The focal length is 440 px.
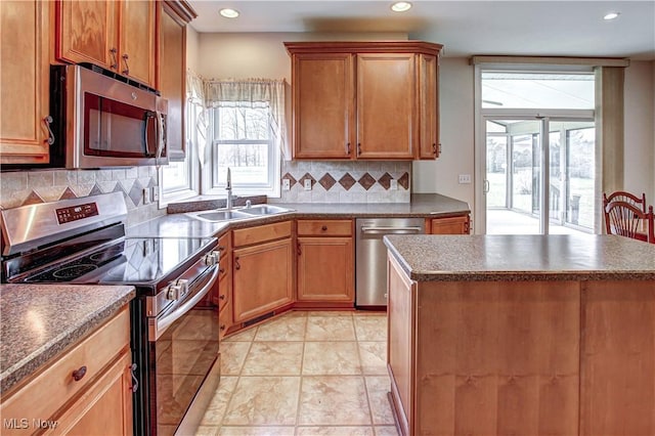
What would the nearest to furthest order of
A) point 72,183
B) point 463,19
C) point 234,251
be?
point 72,183
point 234,251
point 463,19

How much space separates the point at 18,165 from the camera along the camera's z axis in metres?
1.57

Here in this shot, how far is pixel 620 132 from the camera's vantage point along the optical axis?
5.22 meters

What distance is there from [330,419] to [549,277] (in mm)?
1255

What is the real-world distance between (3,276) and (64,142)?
1.64 feet

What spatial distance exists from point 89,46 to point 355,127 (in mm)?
2511

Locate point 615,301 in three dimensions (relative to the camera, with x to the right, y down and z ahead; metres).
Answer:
(1.06, 0.31, 1.63)

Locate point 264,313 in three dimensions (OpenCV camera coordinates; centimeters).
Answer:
(-49, 75, 344)

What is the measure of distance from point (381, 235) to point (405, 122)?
42.0 inches

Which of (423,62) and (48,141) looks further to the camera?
(423,62)

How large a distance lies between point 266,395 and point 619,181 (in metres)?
4.96

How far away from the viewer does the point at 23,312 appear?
119 cm

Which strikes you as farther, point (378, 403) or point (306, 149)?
point (306, 149)

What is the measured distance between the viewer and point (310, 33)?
4184 millimetres

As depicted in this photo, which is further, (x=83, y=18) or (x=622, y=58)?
(x=622, y=58)

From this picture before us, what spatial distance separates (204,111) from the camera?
407 centimetres

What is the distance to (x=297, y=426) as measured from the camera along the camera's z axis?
2.13 m

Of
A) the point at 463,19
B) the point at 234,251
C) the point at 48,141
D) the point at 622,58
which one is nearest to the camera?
the point at 48,141

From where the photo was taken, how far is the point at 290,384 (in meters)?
2.53

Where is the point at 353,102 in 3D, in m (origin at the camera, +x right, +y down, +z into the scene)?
(0.23, -1.02, 3.88)

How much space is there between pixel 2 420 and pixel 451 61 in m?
5.15

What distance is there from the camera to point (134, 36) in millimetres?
2066

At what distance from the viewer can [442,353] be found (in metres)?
1.66
